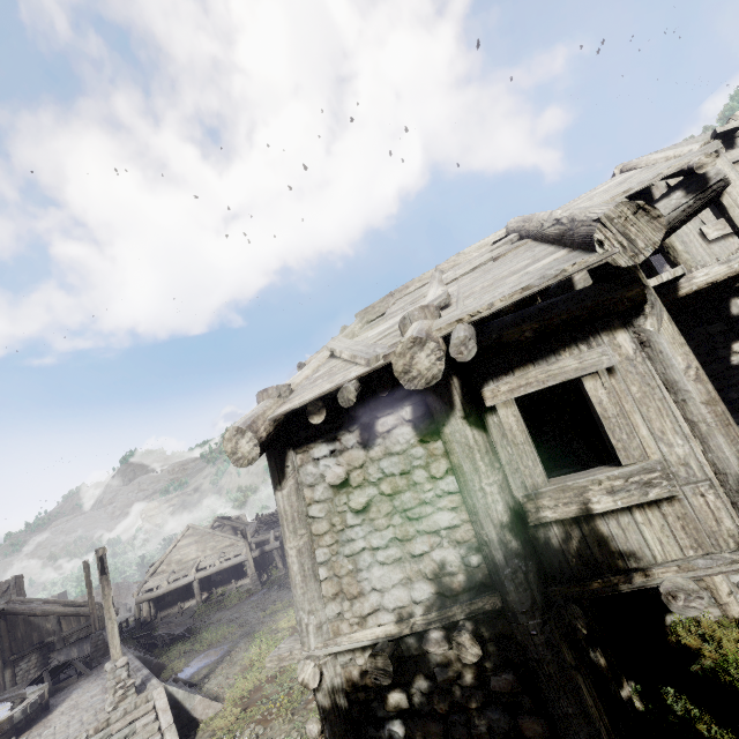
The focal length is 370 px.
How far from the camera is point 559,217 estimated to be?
4.68m

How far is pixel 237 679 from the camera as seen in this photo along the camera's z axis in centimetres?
1359

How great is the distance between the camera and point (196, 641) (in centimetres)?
2111

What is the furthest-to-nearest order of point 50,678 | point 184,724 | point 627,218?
point 50,678 > point 184,724 > point 627,218

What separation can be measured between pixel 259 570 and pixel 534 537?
35124mm

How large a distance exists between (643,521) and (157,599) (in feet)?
128

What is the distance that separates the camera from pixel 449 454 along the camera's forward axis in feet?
13.9

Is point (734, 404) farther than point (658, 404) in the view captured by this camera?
Yes

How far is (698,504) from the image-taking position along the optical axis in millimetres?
3422

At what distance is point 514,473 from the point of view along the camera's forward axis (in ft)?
13.5

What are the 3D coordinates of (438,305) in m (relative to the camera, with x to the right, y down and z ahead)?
(0.95, -0.89, 5.11)

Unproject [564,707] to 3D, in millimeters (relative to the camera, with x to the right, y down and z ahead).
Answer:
(1799, 3122, 3416)

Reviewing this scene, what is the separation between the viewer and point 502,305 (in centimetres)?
371

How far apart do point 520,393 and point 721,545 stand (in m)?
2.14

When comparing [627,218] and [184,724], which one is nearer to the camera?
[627,218]

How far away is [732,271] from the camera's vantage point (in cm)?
537

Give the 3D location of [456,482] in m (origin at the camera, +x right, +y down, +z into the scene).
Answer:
(1.00, 1.29, 4.24)

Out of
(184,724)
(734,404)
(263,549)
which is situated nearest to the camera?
(734,404)

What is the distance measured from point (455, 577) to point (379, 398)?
2.21 m

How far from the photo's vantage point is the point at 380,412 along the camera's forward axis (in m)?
4.78

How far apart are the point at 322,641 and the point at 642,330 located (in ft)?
16.7

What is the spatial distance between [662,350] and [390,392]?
2.81 m

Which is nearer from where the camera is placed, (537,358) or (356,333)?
(537,358)
